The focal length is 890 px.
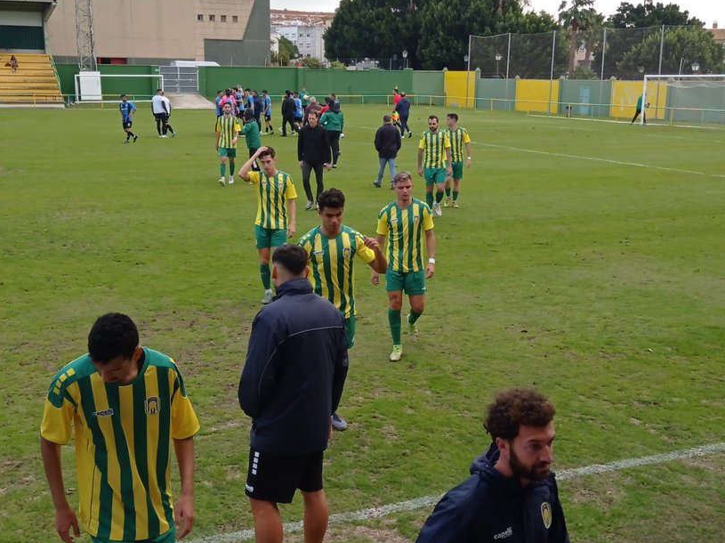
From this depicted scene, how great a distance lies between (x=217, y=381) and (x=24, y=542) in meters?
3.08

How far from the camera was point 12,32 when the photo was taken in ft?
205

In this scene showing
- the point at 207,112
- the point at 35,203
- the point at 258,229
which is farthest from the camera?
the point at 207,112

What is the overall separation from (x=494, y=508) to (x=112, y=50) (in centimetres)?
7549

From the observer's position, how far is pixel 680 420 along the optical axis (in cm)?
750

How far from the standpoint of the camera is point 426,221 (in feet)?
29.6

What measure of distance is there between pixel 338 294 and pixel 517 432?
4.60m

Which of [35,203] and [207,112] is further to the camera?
[207,112]

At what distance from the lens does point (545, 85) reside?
2247 inches

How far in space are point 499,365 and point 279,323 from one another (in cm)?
455

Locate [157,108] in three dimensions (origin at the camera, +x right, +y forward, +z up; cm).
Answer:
(-756, 3306, 600)

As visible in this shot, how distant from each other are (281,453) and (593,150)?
27.5 metres

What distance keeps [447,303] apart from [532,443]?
8.25 m

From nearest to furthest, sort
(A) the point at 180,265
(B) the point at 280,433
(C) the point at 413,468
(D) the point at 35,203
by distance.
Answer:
(B) the point at 280,433
(C) the point at 413,468
(A) the point at 180,265
(D) the point at 35,203

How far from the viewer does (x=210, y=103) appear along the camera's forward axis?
58995 millimetres

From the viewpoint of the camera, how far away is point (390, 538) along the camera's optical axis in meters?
5.57

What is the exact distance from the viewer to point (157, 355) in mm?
4026

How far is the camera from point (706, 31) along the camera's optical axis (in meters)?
61.1

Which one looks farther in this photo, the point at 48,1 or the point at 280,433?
the point at 48,1

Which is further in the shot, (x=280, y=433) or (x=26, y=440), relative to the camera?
(x=26, y=440)

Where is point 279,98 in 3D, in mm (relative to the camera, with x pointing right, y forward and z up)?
(-5678, 61713, 11852)

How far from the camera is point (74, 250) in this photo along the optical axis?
13882mm

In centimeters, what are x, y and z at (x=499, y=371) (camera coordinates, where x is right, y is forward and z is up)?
(133, 865, -97)
